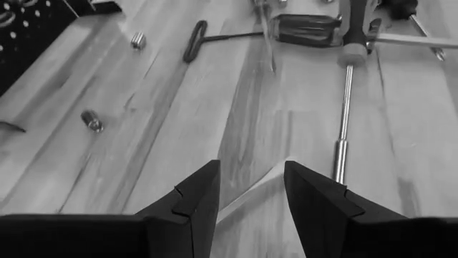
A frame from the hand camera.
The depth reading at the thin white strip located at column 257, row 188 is 179 mm.
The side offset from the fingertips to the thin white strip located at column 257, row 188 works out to 10 mm right.
